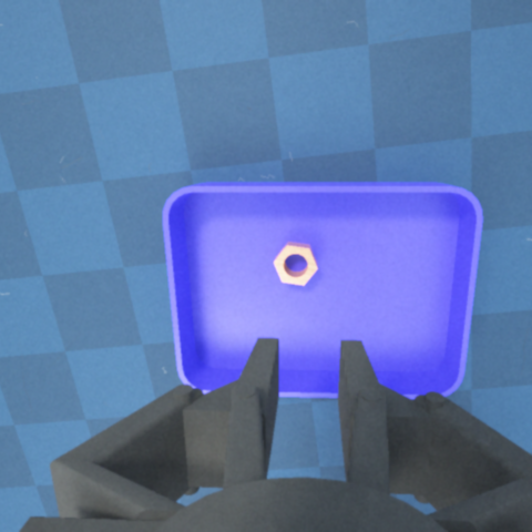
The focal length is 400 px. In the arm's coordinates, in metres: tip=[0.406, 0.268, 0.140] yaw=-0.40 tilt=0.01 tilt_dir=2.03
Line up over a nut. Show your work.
Nut: pixel (296, 275)
Spot straight below the gripper: (312, 287)
Gap right in the image ≈ -0.008 m
Gap up in the image ≈ 0.009 m
Image right, in the arm's axes = (cos(yaw), sin(yaw)) = (cos(-0.40), sin(-0.40)) = (0.921, -0.389)
Image up, in the arm's axes = (-sin(yaw), cos(yaw)) = (0.389, 0.921)
Move = gap right × image right + gap up × image up = -0.008 × (0.921, -0.389) + 0.009 × (0.389, 0.921) = (-0.004, 0.011) m
Target = tip + move = (0.406, 0.268) + (-0.004, 0.011) = (0.402, 0.279) m
Distance to move = √((-0.004)² + 0.011²) = 0.012 m
Lined up to begin with (within 0.02 m)? 0.012 < 0.02, so yes
